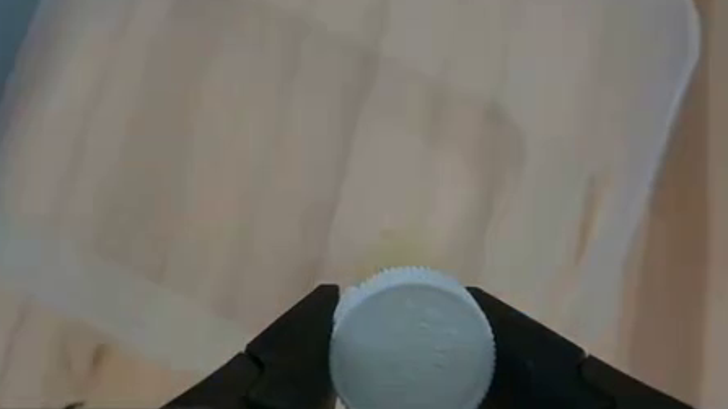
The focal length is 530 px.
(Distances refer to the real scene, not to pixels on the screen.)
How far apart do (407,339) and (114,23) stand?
16.8 cm

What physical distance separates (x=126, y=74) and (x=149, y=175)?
0.123 feet

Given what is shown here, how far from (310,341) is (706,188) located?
0.17 metres

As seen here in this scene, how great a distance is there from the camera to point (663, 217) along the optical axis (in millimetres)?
187

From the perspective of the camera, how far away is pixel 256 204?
0.18 m

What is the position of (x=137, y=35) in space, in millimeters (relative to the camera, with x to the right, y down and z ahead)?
(-80, -60, 187)

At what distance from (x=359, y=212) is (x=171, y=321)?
69 mm

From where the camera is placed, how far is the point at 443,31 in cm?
19.5

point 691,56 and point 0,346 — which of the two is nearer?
point 0,346

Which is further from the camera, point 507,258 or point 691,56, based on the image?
point 691,56

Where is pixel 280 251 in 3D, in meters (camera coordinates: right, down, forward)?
(-0.028, 0.016, 0.175)

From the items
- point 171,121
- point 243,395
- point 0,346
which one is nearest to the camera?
point 243,395

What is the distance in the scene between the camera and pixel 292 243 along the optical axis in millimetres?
176

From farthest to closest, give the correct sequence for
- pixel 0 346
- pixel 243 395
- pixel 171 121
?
pixel 171 121
pixel 0 346
pixel 243 395

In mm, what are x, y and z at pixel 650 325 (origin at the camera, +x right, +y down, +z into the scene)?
(98, 41, 179)

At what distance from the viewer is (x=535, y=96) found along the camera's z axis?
0.633 feet

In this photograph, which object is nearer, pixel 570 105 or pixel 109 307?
pixel 109 307

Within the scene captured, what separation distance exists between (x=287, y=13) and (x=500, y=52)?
0.258ft

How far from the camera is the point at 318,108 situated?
0.19 metres

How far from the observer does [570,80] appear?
19.5 centimetres

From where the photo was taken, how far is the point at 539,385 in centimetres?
6.8

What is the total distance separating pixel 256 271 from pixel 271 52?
0.08 meters

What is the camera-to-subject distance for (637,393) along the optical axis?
6.4cm
